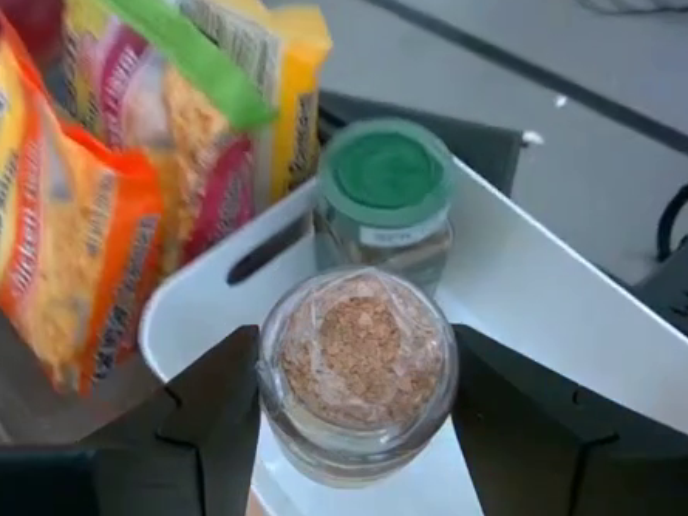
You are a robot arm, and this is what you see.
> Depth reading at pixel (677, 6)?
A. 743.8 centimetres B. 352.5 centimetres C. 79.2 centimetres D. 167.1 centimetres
D
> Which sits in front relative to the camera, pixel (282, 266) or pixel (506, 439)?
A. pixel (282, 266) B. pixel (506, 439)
B
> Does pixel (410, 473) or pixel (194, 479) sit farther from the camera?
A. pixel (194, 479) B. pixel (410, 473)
B
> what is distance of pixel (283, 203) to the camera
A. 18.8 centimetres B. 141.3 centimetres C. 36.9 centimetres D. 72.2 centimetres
A
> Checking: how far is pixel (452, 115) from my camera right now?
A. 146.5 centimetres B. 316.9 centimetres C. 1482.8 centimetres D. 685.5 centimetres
A
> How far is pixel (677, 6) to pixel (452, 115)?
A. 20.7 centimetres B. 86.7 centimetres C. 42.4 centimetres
B
